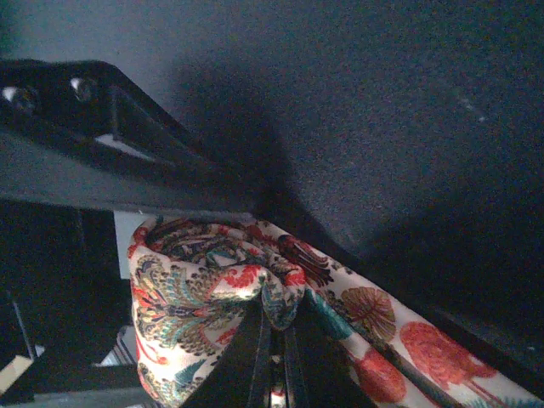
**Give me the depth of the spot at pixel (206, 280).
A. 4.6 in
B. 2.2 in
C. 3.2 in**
C. 3.2 in

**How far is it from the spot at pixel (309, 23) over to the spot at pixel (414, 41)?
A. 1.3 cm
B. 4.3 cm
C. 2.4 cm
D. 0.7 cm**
C. 2.4 cm

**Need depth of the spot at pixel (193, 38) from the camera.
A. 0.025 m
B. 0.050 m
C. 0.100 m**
C. 0.100 m

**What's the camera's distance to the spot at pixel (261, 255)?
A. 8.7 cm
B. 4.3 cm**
A. 8.7 cm

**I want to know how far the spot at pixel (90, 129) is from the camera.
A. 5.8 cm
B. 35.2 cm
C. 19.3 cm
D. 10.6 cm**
D. 10.6 cm

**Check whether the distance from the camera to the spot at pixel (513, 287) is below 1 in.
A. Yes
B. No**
B. No

